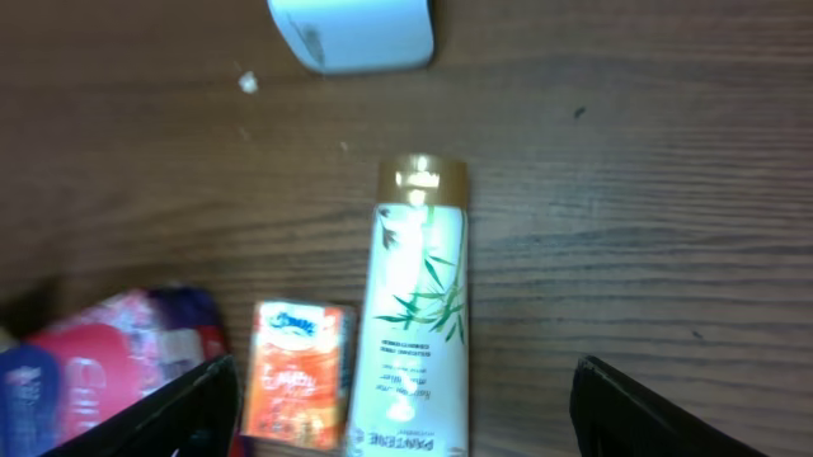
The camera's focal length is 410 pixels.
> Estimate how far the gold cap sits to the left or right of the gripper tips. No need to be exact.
right: 1 cm
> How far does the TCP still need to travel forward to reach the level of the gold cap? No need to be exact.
13 cm
